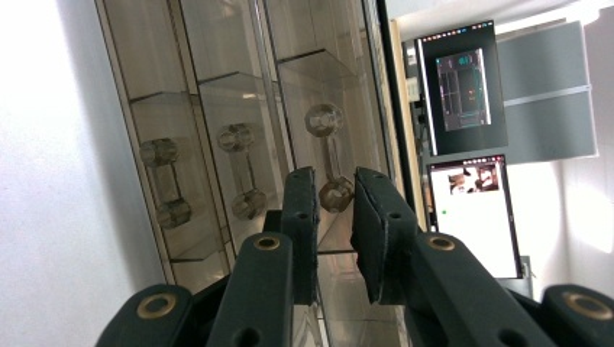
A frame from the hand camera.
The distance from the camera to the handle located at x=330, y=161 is 9.5 centimetres.
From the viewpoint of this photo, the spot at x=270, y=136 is 9.6 centimetres away.
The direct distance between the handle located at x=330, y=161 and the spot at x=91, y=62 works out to 10.3 centimetres.
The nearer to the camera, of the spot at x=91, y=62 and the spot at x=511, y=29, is the spot at x=91, y=62.
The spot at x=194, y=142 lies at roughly 10.3 centimetres from the camera.
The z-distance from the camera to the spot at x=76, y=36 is 11.7 centimetres.
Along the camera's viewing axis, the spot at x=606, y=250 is 225.6 centimetres out.
